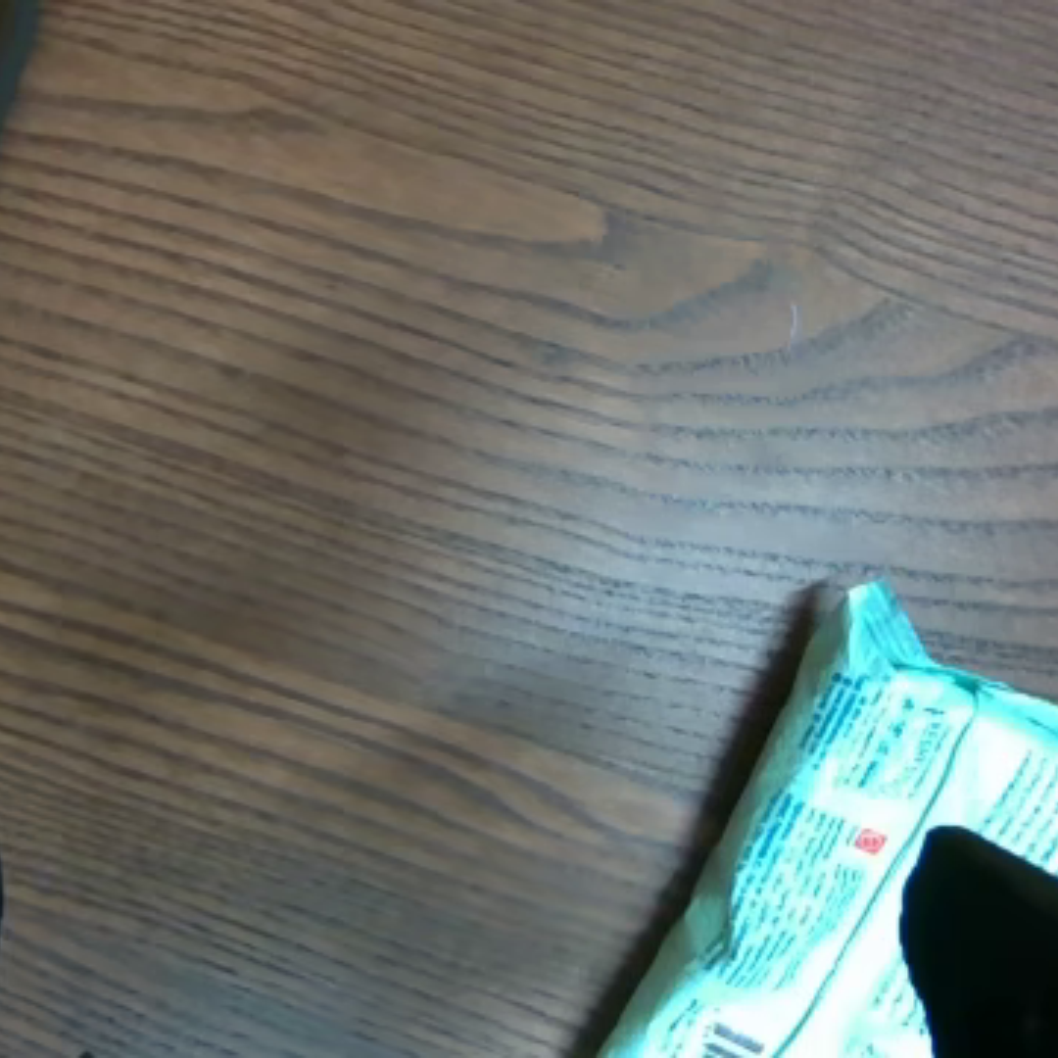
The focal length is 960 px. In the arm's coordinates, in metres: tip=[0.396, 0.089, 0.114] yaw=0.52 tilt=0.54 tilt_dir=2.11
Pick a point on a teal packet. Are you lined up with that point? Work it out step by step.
Teal packet: pixel (912, 747)
Going straight down, the gripper lands at: (443, 727)
Offset right in the picture ≈ 0.091 m
Offset up in the picture ≈ 0.001 m
Picture right, in the arm's axes = (cos(yaw), sin(yaw)) = (cos(0.52), sin(0.52)) = (0.868, 0.497)
Picture up, in the arm's axes = (-sin(yaw), cos(yaw)) = (-0.497, 0.868)
Move = offset right × picture right + offset up × picture up = 0.091 × (0.868, 0.497) + 0.001 × (-0.497, 0.868) = (0.078, 0.046) m
New position = tip + move = (0.396, 0.089) + (0.078, 0.046) = (0.474, 0.135) m
Distance to move = √(0.078² + 0.046²) = 0.091 m
Lined up (within 0.02 m)? 0.091 ≥ 0.02, so no
